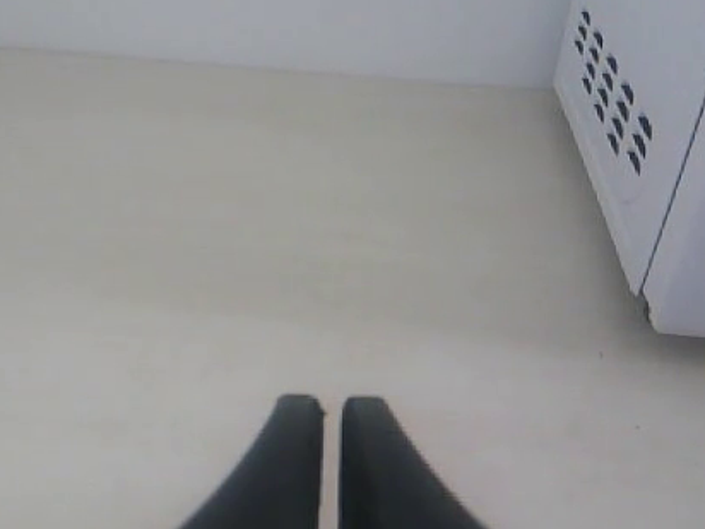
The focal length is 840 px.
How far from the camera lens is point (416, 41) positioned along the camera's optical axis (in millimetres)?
642

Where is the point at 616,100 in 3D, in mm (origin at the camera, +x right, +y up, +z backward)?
(151, 94, -484)

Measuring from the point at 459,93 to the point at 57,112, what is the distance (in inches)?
11.87

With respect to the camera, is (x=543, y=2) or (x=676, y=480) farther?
(x=543, y=2)

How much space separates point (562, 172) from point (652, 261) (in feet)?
0.553

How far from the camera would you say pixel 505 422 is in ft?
1.233

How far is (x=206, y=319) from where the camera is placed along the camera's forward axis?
424mm

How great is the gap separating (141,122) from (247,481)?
54.0 centimetres

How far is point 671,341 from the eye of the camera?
426 millimetres

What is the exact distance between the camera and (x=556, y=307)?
446mm

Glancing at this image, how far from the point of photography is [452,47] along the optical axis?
0.642 metres

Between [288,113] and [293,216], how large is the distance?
140 millimetres

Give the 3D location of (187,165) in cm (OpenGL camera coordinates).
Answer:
(-10.8, 6.5, -54.9)

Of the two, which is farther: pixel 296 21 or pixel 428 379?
pixel 296 21

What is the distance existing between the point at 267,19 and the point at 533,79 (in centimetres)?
20.9

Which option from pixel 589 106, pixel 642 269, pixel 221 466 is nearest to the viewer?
pixel 221 466

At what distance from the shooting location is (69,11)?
0.647 m

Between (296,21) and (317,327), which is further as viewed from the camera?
(296,21)

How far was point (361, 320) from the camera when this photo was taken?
42.9cm

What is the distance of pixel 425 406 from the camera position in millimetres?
381

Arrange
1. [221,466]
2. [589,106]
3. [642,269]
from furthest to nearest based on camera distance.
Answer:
[589,106] → [642,269] → [221,466]

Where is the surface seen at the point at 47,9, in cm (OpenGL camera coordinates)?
(-23.4, 19.6, -64.8)

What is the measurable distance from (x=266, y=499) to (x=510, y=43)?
599 mm
